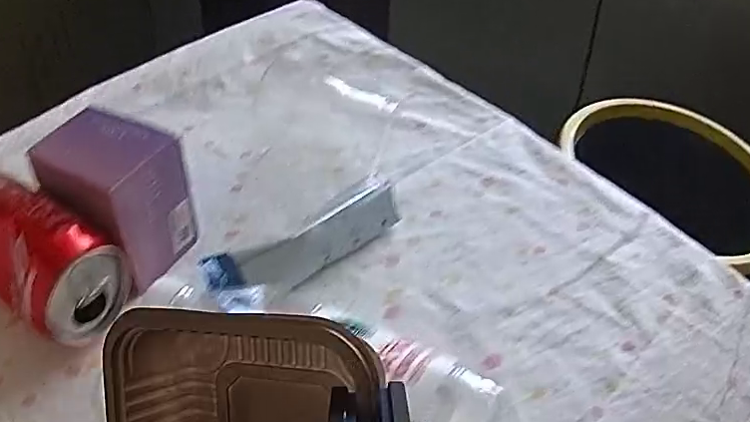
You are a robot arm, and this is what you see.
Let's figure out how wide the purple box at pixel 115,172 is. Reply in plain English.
6.4 cm or so.

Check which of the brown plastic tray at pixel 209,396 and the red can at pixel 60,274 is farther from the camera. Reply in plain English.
I think the red can.

